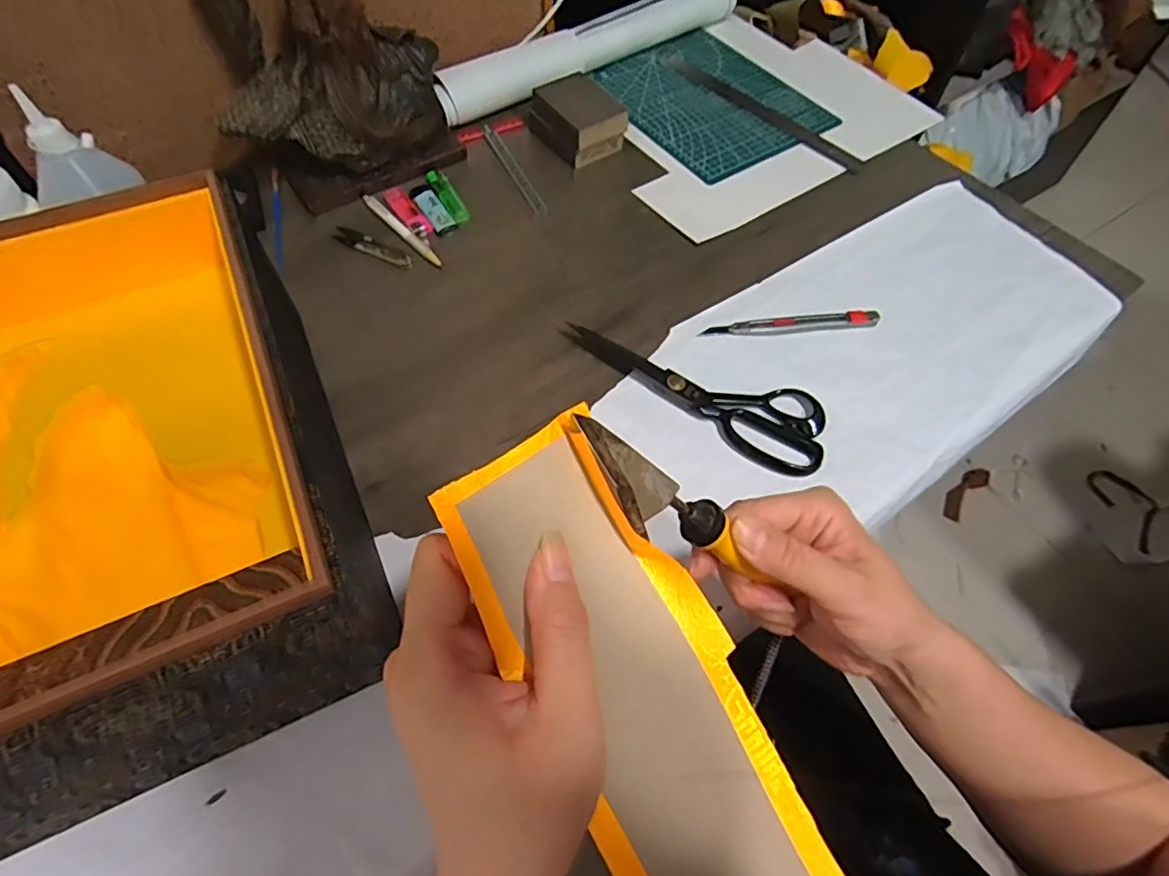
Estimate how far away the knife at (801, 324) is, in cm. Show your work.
Opposite edges: (704, 330), (880, 316)
Physical span across the line of sight ≈ 16.7 cm
Span in pixels = √((880 − 704)² + (330 − 316)²) = 177 px
Focal length ≈ 620 px
Depth = focal length × physical span ÷ span in pixels = 620 × 16.7 ÷ 177 = 58.5 cm
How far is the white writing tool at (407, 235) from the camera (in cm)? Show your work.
Opposite edges: (364, 195), (442, 266)
Physical span across the line of sight ≈ 11.0 cm
Span in pixels = √((442 − 364)² + (266 − 195)²) = 105 px
Depth = focal length × physical span ÷ span in pixels = 620 × 11.0 ÷ 105 = 65.0 cm
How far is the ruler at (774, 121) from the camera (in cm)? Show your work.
Opposite edges: (667, 58), (862, 168)
Physical span across the line of sight ≈ 28.1 cm
Span in pixels = √((862 − 667)² + (168 − 58)²) = 224 px
Depth = focal length × physical span ÷ span in pixels = 620 × 28.1 ÷ 224 = 77.8 cm
